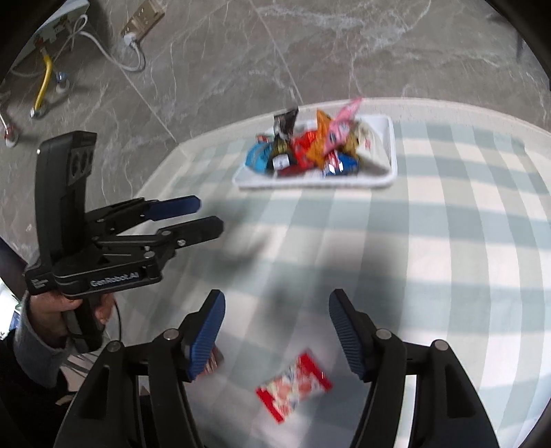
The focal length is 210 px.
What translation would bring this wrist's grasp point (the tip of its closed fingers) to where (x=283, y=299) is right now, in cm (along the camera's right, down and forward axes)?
(0.7, 3.7, 10.7)

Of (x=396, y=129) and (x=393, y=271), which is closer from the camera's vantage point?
(x=393, y=271)

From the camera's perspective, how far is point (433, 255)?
0.611 ft

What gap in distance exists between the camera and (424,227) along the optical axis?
207mm

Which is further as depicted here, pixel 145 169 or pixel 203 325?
pixel 145 169

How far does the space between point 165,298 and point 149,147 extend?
50.5 cm

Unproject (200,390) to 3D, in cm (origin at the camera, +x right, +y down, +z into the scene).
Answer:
(-9.6, 19.5, 20.0)

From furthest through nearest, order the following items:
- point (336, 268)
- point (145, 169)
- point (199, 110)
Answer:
1. point (145, 169)
2. point (199, 110)
3. point (336, 268)

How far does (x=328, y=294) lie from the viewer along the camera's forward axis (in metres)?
0.218

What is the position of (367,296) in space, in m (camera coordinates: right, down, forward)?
(0.094, 0.062, 0.198)

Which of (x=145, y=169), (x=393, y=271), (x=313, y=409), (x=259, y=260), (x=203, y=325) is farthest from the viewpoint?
(x=145, y=169)

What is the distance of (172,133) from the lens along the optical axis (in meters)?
0.595

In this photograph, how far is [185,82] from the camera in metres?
0.405

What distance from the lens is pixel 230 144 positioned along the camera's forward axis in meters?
0.535

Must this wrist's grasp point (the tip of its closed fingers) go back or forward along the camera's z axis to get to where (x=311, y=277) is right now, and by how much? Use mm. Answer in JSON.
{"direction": "forward", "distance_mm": 109}

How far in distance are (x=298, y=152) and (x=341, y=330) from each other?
28.4 cm

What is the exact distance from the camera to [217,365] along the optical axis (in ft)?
0.705

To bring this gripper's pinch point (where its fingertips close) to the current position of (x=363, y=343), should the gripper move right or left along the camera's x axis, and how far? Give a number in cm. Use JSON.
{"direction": "right", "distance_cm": 3.3}

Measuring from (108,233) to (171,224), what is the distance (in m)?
0.308

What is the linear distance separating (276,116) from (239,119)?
186mm

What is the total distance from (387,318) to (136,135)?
0.747m

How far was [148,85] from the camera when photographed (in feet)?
1.390

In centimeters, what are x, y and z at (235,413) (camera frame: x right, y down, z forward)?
(-4.6, 19.8, 17.0)

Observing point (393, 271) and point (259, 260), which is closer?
point (393, 271)

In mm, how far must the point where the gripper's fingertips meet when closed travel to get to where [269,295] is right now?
123

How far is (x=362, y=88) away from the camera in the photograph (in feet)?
1.004

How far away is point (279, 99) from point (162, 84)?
360mm
